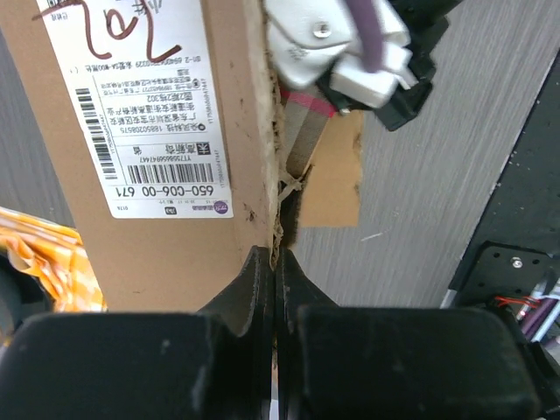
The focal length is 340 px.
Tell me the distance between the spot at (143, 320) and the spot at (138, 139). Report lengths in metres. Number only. 0.123
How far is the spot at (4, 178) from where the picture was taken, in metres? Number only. 0.396
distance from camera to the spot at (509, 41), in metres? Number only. 0.274
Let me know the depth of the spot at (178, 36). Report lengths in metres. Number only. 0.121
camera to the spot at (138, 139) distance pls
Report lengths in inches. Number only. 5.5
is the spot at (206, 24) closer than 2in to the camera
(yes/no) No
